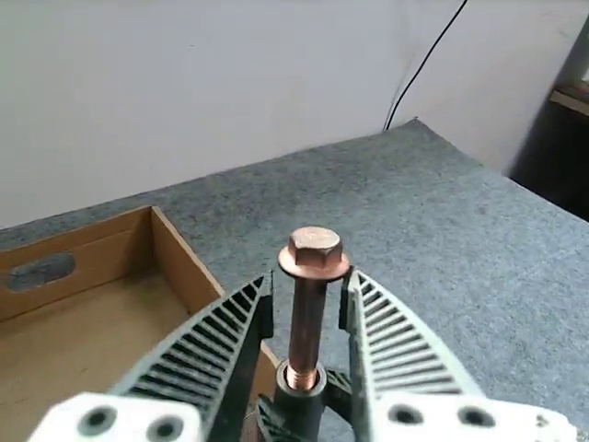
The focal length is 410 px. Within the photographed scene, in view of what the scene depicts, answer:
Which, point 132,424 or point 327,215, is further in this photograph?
point 327,215

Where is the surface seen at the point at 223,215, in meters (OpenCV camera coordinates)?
(-0.092, -0.005, 0.531)

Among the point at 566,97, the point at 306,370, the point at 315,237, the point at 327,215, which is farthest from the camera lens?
the point at 566,97

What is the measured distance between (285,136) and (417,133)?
1.066 feet

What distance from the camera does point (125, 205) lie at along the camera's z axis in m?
0.54

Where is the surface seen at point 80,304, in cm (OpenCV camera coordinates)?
(-20.1, 7.9, 39.2)

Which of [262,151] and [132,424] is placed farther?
[262,151]

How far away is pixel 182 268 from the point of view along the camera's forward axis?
0.38 m

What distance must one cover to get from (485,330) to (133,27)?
18.97 inches

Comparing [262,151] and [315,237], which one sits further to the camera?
[262,151]

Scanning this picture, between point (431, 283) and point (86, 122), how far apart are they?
42.8cm

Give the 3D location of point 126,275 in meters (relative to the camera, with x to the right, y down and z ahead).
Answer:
(-0.173, 0.057, 0.427)

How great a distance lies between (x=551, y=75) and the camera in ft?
3.35

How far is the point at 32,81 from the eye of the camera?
0.42 metres

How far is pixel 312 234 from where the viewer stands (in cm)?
13.5

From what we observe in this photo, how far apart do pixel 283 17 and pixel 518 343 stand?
1.527ft

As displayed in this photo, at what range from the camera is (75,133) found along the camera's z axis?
46.9 cm

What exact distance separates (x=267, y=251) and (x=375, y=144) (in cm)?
38.5

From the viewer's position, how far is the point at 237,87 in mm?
557

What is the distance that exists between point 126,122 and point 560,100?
1073mm

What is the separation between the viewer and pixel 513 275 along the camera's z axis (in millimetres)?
497

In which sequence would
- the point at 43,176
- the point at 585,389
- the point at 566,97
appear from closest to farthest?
the point at 585,389 → the point at 43,176 → the point at 566,97

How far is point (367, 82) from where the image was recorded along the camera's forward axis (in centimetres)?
69.3
